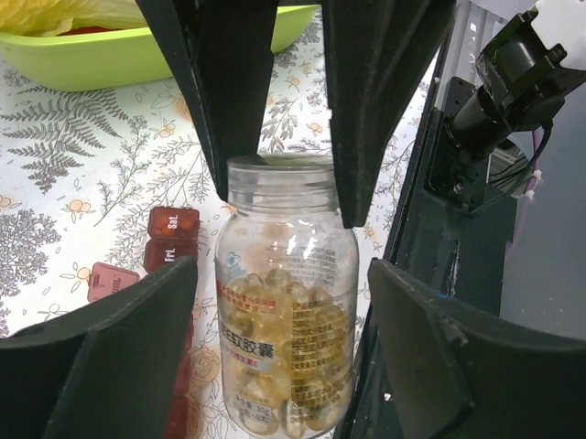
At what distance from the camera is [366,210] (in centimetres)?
10.9

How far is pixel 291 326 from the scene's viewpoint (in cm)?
10.6

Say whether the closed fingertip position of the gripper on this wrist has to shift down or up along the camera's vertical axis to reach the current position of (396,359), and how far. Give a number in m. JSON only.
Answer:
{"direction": "down", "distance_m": 0.025}

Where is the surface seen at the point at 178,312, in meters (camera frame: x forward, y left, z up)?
(0.125, 0.038, -0.031)

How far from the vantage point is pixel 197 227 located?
0.298 metres

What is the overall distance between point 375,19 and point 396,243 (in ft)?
1.007

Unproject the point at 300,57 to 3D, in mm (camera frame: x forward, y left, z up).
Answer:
(437, -18, 203)

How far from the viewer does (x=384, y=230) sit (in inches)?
14.33

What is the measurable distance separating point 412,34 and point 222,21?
5.1cm

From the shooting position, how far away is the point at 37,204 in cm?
29.4

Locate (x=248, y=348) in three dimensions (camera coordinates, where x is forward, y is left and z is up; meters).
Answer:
(0.110, 0.011, -0.039)

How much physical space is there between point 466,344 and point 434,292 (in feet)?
0.115

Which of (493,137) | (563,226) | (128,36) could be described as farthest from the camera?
(563,226)

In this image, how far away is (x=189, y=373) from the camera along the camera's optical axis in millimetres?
249

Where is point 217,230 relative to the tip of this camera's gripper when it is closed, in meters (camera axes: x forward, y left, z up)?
(0.173, 0.060, 0.011)

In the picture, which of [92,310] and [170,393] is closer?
[92,310]

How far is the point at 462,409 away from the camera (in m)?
0.070

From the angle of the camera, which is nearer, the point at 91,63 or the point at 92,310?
the point at 92,310

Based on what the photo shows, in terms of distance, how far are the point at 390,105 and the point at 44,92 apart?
0.362 m

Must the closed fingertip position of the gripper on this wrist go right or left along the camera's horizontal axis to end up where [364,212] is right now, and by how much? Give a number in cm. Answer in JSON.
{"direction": "right", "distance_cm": 2.5}

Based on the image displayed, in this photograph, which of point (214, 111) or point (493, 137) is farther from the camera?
point (493, 137)

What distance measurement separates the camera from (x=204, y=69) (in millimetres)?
102

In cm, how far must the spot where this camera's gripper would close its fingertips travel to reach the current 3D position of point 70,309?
20.7

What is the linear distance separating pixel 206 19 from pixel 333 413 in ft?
0.423

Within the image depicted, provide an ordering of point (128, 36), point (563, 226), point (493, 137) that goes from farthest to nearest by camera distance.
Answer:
point (563, 226), point (493, 137), point (128, 36)

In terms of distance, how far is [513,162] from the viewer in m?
0.453

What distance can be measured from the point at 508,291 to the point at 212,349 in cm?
30.5
